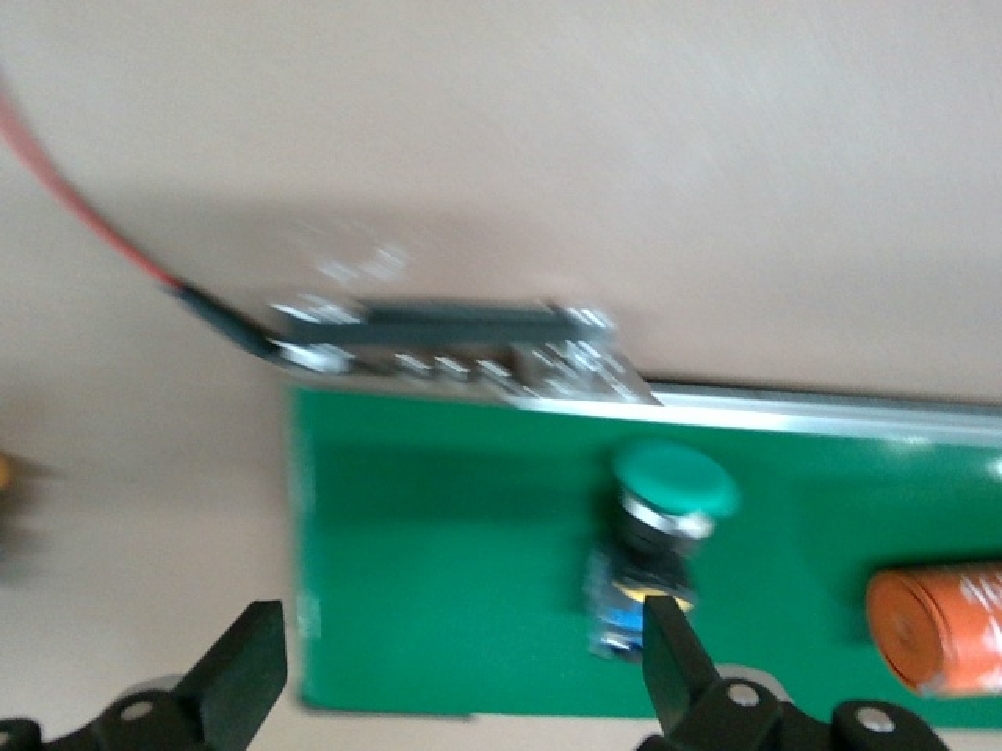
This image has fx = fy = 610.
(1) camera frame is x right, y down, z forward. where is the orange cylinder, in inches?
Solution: (6.5, 3.6, 9.1)
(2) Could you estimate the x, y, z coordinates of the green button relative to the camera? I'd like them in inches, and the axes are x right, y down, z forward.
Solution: (2.5, 1.4, 8.7)
